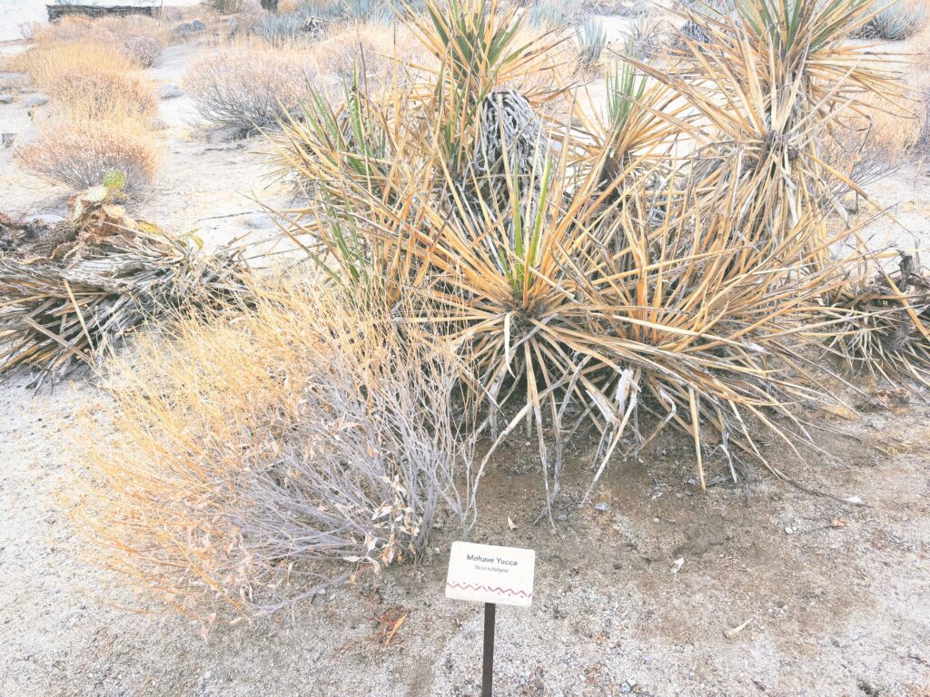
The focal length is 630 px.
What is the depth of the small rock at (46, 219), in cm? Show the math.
Endpoints: (27, 219), (64, 218)
Physical span ~ 30.7 cm
Span in the image = sqrt((64 - 27)**2 + (219 - 218)**2) = 37 px
Distance from the camera = focal length * physical span / span in the image = 630 * 30.7 / 37 = 522.7 cm
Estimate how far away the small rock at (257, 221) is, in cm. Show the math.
Endpoints: (239, 220), (271, 221)
Physical span ~ 23.1 cm
Span in the image = sqrt((271 - 239)**2 + (221 - 220)**2) = 32 px
Distance from the camera = focal length * physical span / span in the image = 630 * 23.1 / 32 = 454.8 cm
